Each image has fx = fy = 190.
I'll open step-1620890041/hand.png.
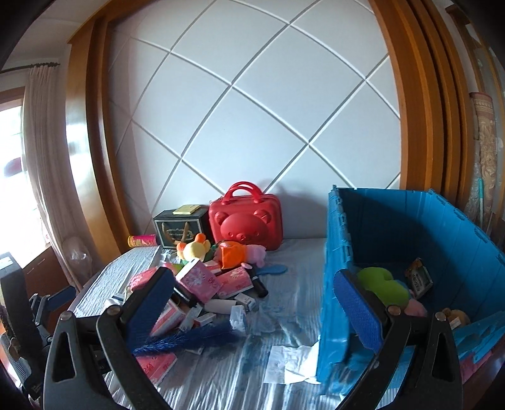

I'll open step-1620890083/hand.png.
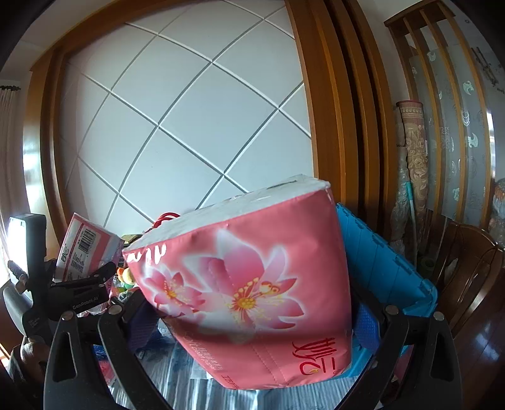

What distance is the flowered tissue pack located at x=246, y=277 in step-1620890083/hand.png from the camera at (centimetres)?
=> 7 centimeters
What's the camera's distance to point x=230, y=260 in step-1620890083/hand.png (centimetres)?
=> 7 centimeters
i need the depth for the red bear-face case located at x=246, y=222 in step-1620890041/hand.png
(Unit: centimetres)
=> 75 centimeters
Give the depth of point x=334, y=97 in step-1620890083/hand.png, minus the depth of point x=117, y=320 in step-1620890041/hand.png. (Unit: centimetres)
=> 67 centimeters
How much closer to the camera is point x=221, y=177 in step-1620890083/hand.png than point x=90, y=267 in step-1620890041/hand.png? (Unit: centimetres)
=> 27 centimeters
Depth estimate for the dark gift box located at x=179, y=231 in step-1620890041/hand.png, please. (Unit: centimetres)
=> 88 centimeters
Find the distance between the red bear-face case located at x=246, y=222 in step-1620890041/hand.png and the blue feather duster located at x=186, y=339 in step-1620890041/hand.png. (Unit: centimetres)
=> 48 centimeters
